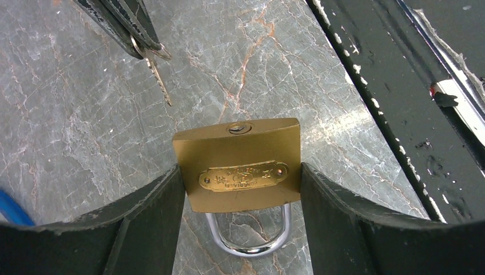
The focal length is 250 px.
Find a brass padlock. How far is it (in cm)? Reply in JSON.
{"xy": [239, 158], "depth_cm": 12.8}
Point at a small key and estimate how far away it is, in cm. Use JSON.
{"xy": [148, 54], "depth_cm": 12.6}
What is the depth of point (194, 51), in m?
0.246
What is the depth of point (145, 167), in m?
0.226
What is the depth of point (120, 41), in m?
0.116
